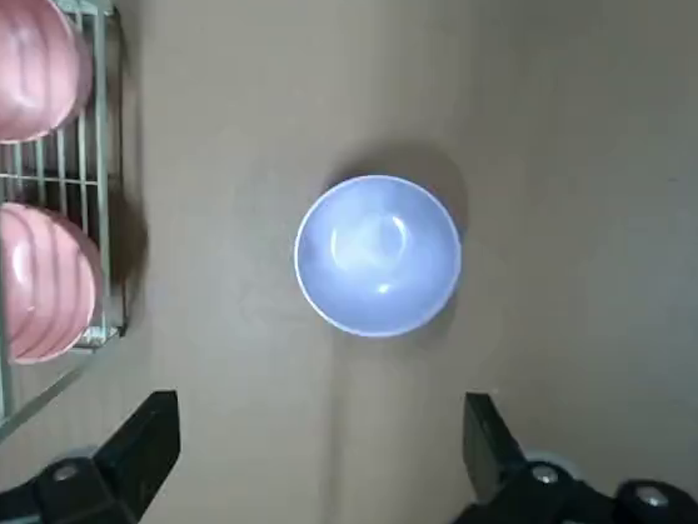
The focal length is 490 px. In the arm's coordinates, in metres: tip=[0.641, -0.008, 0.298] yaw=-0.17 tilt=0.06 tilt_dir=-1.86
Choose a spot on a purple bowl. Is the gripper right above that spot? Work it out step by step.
Purple bowl: at (379, 256)
Where the gripper would land: (348, 242)
Offset right in the picture ≈ 0.028 m
Offset up in the picture ≈ -0.014 m
Picture right, in the arm's axes = (cos(yaw), sin(yaw)) = (cos(-0.17), sin(-0.17)) = (0.986, -0.169)
Picture up, in the arm's axes = (-sin(yaw), cos(yaw)) = (0.169, 0.986)
Move = offset right × picture right + offset up × picture up = 0.028 × (0.986, -0.169) + (-0.014) × (0.169, 0.986) = (0.025, -0.019) m
Target = tip + move = (0.641, -0.008) + (0.025, -0.019) = (0.666, -0.027) m
Length of the move = √(0.025² + (-0.019)²) = 0.031 m
Lined up (within 0.02 m)? 0.031 ≥ 0.02, so no
